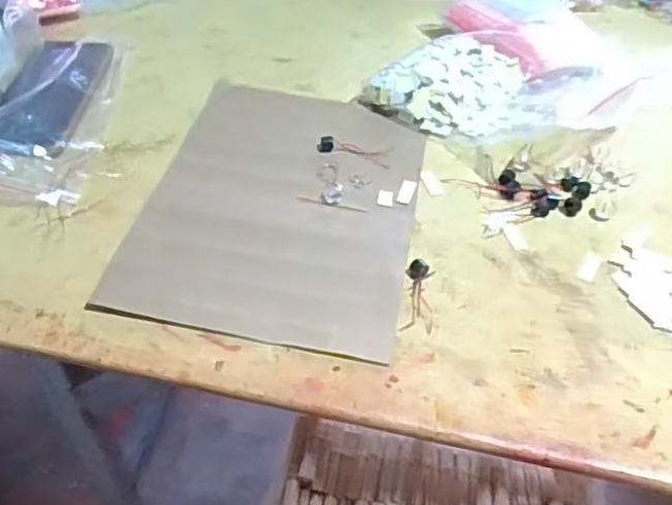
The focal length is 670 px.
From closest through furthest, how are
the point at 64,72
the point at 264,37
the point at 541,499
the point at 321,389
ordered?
1. the point at 321,389
2. the point at 64,72
3. the point at 264,37
4. the point at 541,499

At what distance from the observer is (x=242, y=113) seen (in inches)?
24.14

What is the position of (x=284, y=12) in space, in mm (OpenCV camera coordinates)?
(-57, -264, 738)

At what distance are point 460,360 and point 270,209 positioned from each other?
0.191m

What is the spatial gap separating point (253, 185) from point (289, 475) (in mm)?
574

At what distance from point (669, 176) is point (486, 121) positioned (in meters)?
0.164

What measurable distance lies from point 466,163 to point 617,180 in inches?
4.97

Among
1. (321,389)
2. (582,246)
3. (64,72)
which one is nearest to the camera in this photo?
(321,389)

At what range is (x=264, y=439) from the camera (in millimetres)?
1169

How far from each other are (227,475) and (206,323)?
76.2 centimetres

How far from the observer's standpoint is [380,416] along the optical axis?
409mm

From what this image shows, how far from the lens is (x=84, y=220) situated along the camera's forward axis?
51.4cm

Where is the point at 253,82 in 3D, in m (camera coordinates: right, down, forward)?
(-0.079, -0.163, 0.646)

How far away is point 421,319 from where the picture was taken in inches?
18.24

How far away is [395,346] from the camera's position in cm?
44.7

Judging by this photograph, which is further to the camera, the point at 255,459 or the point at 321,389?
the point at 255,459

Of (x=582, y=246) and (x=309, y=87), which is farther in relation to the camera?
(x=309, y=87)

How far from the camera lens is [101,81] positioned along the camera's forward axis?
0.627m

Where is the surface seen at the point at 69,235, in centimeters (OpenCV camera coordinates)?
(-19.8, -1.3, 50.2)

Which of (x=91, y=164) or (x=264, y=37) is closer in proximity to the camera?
(x=91, y=164)

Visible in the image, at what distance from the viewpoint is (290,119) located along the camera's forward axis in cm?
61.2

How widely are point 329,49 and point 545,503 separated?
0.698 metres

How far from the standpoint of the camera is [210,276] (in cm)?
48.1
